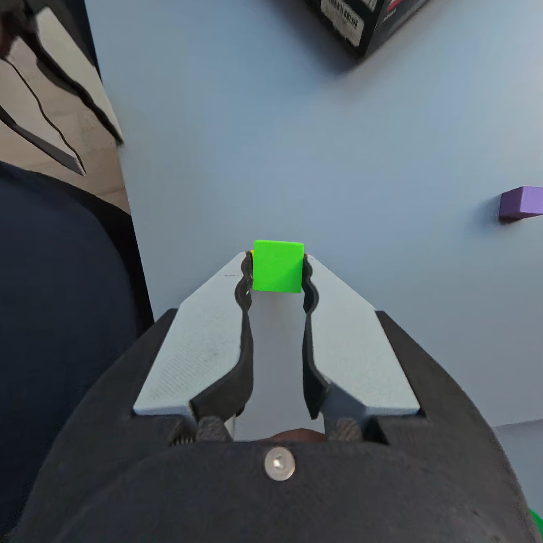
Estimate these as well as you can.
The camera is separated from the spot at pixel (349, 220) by 0.282 metres.
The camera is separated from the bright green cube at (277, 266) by 0.137 metres.
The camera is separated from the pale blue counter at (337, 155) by 0.283 metres.
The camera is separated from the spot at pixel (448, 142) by 0.275 metres.
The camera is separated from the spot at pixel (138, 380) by 0.069 metres.
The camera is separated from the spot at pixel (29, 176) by 0.254 metres.
